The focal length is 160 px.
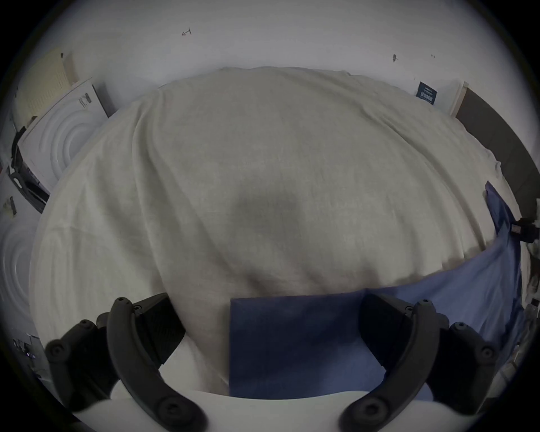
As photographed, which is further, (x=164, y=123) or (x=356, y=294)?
(x=164, y=123)

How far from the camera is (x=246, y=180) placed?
0.394 ft

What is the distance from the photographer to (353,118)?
0.575 ft

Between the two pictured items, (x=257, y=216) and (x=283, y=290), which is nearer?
(x=283, y=290)

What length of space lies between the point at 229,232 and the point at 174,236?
0.132 feet

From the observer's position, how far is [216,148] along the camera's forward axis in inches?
5.64

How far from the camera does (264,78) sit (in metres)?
0.30

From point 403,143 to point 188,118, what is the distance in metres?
0.31

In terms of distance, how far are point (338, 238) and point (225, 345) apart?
3.69 inches

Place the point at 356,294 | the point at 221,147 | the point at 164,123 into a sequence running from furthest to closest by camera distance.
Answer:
the point at 164,123 → the point at 221,147 → the point at 356,294

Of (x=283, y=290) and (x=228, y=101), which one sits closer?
(x=283, y=290)

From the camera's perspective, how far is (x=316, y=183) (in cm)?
11.7

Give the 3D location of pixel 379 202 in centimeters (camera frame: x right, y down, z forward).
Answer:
(8.6, -1.1, 10.8)

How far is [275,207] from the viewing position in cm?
10.8

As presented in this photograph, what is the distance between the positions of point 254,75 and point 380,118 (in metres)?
0.35

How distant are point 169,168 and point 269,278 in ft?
0.45

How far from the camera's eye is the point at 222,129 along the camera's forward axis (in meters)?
0.16

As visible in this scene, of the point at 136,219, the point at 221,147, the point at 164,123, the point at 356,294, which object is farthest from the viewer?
the point at 164,123

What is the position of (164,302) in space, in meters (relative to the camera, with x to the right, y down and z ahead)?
(-0.053, 0.043, 0.062)

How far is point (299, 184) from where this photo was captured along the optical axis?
0.12 m

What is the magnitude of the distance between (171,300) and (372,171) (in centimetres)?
18.6

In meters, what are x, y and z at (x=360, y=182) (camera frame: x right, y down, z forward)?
(0.075, -0.028, 0.118)

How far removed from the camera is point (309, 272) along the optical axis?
3.40 inches
